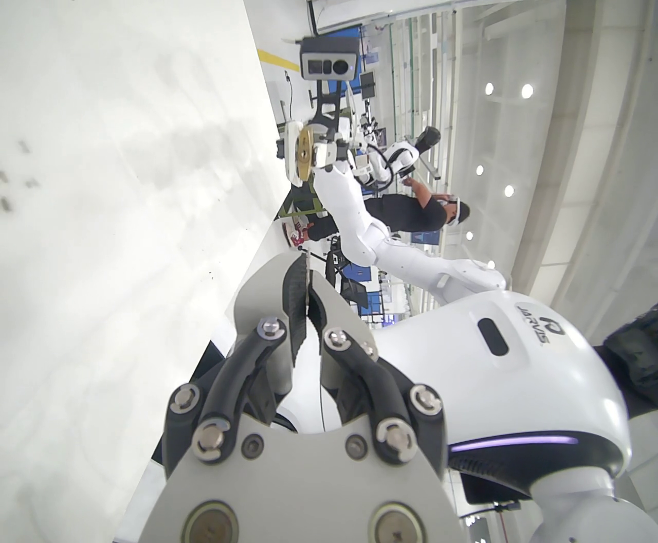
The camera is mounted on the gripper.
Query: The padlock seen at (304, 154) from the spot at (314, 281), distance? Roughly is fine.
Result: 6 in
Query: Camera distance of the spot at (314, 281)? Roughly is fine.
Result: 5 in
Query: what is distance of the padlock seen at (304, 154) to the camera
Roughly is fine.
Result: 9 in
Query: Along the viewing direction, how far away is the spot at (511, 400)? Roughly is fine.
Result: 11 in
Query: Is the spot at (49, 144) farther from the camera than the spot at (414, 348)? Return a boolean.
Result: False
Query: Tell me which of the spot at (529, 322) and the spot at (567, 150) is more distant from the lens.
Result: The spot at (567, 150)
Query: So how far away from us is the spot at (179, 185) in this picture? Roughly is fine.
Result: 12 in
